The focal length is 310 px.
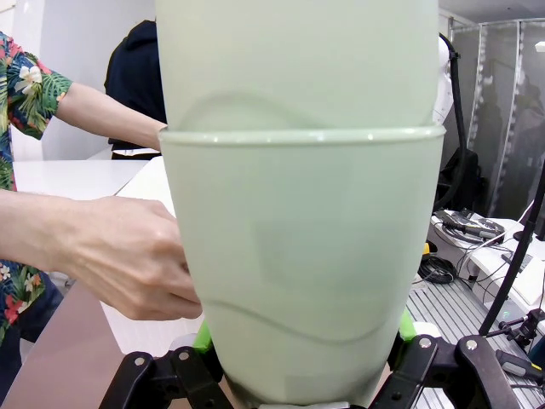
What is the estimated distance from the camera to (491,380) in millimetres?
64

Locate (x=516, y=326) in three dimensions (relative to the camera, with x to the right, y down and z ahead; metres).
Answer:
(0.650, 0.312, 0.603)

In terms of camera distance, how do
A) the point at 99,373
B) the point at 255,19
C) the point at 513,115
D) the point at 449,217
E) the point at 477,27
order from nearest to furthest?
1. the point at 255,19
2. the point at 99,373
3. the point at 449,217
4. the point at 513,115
5. the point at 477,27

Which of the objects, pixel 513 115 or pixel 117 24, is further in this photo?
pixel 513 115

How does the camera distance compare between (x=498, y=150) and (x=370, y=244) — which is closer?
(x=370, y=244)

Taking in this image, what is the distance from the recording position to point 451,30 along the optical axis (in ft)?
10.076

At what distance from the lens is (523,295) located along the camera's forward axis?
0.657m

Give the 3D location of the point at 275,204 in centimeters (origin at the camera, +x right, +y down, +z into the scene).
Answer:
(0.0, -0.1, 6.3)

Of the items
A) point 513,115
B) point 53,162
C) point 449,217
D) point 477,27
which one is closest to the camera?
point 449,217

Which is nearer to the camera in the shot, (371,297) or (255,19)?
(255,19)

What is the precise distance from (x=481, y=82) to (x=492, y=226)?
8.745 feet

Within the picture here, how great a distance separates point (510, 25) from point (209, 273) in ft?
12.168

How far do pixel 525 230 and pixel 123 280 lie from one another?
0.626m

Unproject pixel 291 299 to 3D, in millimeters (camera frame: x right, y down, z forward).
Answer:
(4, 22, 73)

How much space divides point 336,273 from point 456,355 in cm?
5.9

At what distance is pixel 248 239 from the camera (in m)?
0.069

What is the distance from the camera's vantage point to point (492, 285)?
0.763 metres

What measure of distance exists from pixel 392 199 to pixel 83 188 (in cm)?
127.1

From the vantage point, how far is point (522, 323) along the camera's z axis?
59.5 centimetres

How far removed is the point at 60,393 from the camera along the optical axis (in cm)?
31.1

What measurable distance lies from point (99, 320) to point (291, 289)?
54.1cm

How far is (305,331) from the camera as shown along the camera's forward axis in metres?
0.078

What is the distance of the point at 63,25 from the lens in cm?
137.9
